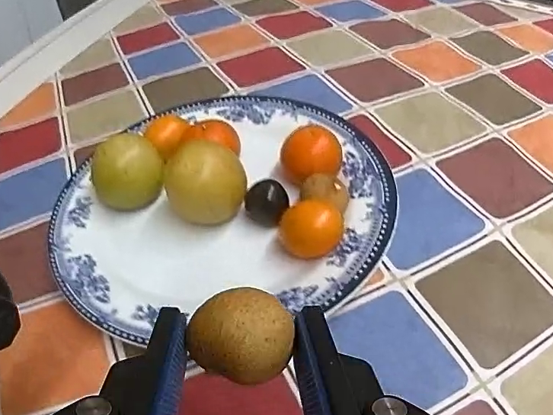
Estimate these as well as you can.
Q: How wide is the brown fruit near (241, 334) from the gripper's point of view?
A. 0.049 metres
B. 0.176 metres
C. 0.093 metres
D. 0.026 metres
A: D
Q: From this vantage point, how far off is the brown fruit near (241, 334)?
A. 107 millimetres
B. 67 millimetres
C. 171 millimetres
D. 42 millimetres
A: A
